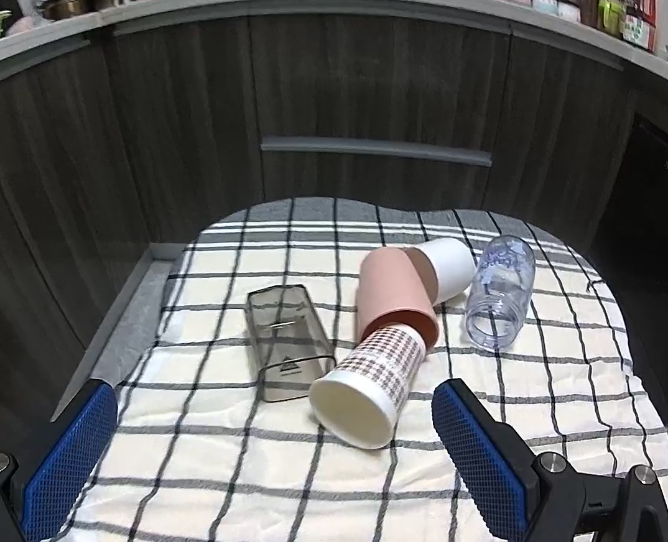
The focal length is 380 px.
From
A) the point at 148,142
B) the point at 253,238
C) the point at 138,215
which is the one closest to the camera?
the point at 253,238

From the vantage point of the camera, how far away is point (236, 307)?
40.1 centimetres

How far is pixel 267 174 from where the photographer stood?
3.141 feet

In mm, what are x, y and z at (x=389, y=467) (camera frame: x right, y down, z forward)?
(49, 155, 275)

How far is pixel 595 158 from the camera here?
849mm

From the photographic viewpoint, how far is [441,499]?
254 mm

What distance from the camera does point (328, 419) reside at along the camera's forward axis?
0.288m

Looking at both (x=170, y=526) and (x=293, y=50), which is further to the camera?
(x=293, y=50)

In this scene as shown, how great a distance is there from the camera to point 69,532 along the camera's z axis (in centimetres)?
19.4

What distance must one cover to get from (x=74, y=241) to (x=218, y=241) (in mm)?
485

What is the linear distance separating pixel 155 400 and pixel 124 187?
2.690ft

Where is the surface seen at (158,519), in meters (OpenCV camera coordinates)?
(-0.125, 0.190, 0.222)

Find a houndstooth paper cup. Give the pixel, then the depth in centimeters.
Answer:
[366, 386], 25.8 centimeters

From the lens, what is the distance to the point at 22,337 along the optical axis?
550 mm

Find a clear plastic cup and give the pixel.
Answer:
(499,290)

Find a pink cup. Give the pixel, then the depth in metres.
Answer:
(394, 297), 0.330 metres

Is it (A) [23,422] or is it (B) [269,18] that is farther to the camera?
(B) [269,18]

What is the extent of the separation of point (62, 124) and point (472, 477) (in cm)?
88.6

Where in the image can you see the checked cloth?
(253, 504)

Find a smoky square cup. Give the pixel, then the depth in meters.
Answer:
(285, 342), 0.317 meters

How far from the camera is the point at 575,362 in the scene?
358mm

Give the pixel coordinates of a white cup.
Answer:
[450,265]

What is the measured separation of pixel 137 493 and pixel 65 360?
644 millimetres
